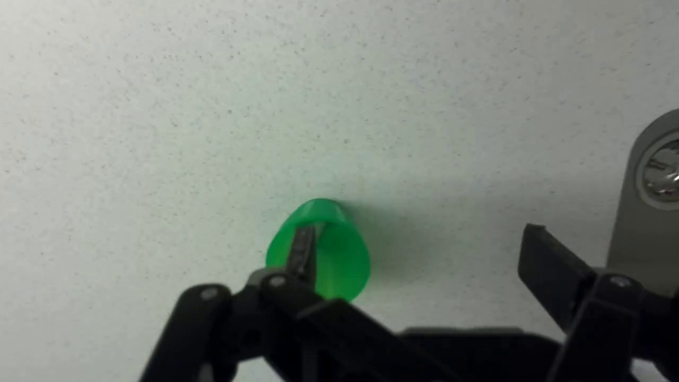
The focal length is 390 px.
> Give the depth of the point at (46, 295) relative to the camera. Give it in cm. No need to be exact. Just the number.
39
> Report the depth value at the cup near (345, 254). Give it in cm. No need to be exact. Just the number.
29
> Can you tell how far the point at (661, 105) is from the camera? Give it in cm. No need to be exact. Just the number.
33
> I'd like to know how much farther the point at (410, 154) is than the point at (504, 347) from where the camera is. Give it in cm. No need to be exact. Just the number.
25
